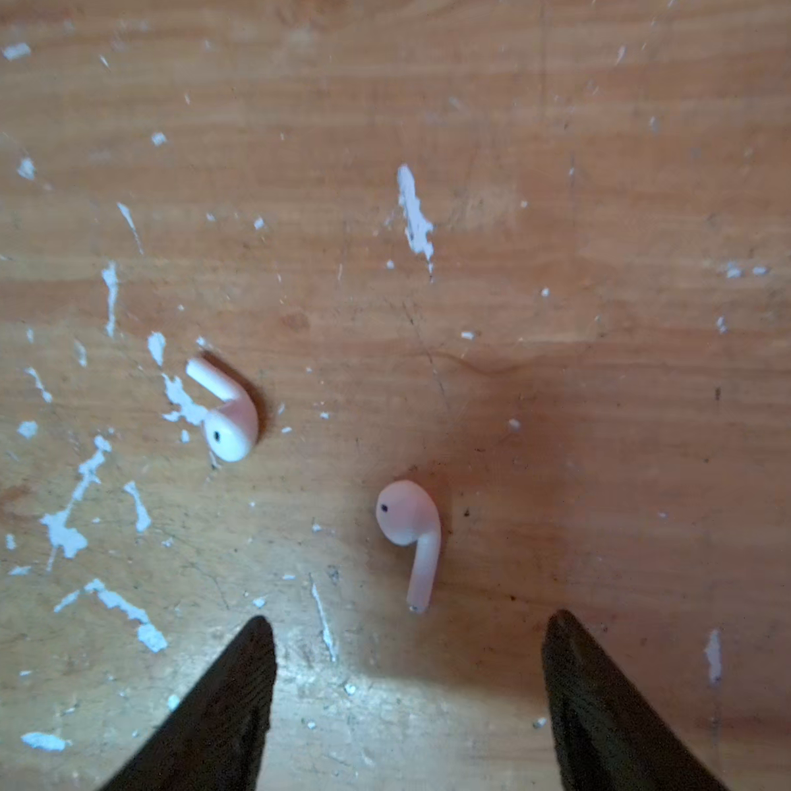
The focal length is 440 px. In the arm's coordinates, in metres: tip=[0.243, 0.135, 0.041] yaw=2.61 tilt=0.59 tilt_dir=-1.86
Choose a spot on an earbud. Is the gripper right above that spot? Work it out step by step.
Earbud: pixel (407, 515)
Where the gripper would land: (423, 588)
Offset right in the image ≈ -0.004 m
Offset up in the image ≈ 0.020 m
Image right, in the arm's axes = (cos(yaw), sin(yaw)) = (cos(2.61), sin(2.61)) = (-0.862, 0.507)
Image up, in the arm's axes = (-sin(yaw), cos(yaw)) = (-0.507, -0.862)
Move = offset right × image right + offset up × image up = -0.004 × (-0.862, 0.507) + 0.020 × (-0.507, -0.862) = (-0.007, -0.019) m
New position = tip + move = (0.243, 0.135) + (-0.007, -0.019) = (0.236, 0.116) m
Length of the move = √((-0.007)² + (-0.019)²) = 0.02025 m
Lined up (within 0.02 m)? 0.02025 ≥ 0.02, so no
